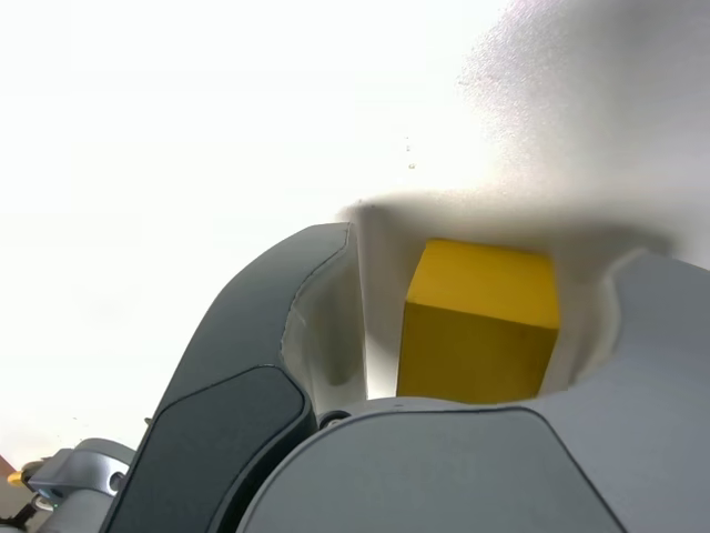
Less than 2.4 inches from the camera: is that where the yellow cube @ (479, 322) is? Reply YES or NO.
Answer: NO.
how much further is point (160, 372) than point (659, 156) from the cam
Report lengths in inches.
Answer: About 5 inches.
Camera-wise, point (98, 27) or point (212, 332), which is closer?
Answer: Point (212, 332).
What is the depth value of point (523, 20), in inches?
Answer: About 4 inches.
